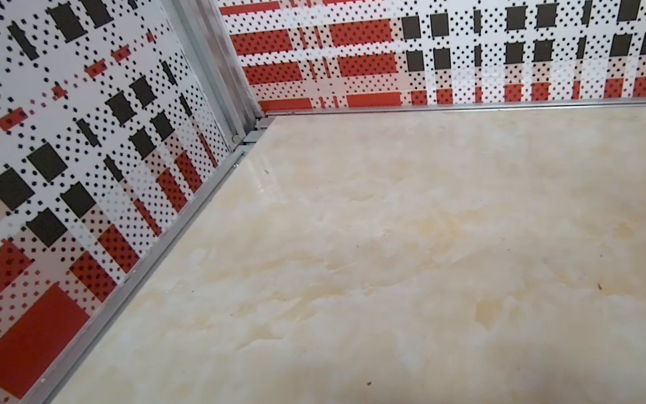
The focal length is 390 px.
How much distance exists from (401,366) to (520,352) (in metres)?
0.065

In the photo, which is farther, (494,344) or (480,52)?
(480,52)

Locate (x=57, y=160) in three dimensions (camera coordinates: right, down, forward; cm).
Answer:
(-19.4, -2.8, 36.5)

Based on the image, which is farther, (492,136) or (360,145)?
(360,145)

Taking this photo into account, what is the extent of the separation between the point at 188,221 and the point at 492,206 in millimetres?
264

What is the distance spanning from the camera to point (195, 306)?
11.50 inches

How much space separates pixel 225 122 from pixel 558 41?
38.8 centimetres

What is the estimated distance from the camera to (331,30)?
0.449 meters

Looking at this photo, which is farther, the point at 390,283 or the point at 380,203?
the point at 380,203

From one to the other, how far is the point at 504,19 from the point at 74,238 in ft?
1.407

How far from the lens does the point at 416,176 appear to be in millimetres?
331

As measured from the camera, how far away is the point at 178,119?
472 mm

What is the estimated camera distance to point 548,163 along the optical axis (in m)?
0.297

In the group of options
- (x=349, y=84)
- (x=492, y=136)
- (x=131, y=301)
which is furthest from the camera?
(x=349, y=84)

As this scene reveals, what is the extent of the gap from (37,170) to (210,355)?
19.7 centimetres

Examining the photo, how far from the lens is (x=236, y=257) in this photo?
31.8cm

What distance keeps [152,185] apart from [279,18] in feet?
0.682

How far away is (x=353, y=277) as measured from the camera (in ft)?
0.876

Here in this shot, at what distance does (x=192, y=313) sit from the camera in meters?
0.287

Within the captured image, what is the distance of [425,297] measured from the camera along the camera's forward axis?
0.236 meters

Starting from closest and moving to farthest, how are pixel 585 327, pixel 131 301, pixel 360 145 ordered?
pixel 585 327, pixel 131 301, pixel 360 145

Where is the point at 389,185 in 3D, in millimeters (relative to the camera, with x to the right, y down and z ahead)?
(58, -13, 332)

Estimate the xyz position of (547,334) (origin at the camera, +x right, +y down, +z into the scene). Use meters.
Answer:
(0.122, 0.068, 0.190)
